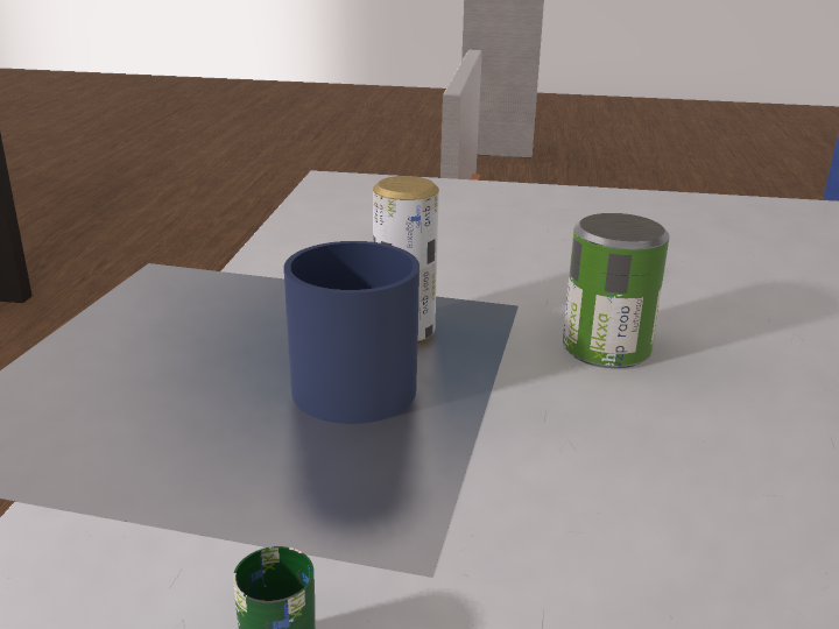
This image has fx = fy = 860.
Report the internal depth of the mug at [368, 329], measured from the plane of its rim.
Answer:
9 centimetres
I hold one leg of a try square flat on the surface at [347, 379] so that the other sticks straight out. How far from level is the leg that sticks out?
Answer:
1°
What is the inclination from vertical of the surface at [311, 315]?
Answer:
0°
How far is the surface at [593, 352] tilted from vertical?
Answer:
0°
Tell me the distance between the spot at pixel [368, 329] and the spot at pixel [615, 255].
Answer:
20 centimetres
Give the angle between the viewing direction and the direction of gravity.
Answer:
64°
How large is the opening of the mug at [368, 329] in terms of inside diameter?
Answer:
9 centimetres
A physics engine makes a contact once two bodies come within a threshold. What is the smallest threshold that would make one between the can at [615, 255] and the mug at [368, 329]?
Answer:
14 centimetres
